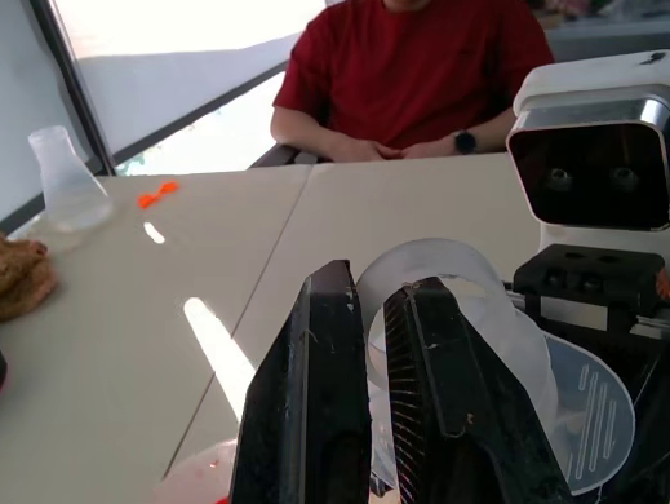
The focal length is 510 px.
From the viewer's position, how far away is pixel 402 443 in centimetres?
7.3

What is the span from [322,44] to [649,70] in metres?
1.104

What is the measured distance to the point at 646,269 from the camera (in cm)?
14.9

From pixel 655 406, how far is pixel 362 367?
0.340 ft

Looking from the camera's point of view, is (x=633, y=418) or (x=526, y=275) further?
(x=526, y=275)

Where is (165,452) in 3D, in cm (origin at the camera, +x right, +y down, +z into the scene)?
(-12.1, 14.4, 36.4)

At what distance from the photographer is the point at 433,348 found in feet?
0.234

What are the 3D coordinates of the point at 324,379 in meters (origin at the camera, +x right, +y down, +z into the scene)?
(-0.001, 0.016, 0.065)

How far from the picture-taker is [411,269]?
3.77 inches

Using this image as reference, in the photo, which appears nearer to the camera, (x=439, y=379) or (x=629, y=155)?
(x=439, y=379)

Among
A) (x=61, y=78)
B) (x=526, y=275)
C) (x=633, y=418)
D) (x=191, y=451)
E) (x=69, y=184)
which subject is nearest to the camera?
(x=633, y=418)

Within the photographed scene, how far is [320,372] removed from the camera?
6.5 cm

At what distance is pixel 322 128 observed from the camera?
1101 mm

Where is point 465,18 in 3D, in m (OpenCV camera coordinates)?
(0.267, -0.480, 1.035)

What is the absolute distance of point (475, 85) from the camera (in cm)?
104.4

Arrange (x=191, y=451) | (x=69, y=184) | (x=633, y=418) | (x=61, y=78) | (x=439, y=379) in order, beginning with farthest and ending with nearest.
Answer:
(x=61, y=78), (x=69, y=184), (x=191, y=451), (x=633, y=418), (x=439, y=379)

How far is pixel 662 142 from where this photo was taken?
130 millimetres

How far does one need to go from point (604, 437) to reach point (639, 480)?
0.051ft

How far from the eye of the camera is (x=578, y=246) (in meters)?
0.171

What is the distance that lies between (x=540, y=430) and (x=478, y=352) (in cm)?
1.3

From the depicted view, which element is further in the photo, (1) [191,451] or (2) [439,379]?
(1) [191,451]

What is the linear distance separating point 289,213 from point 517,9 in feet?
2.391

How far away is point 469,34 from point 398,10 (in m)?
0.166
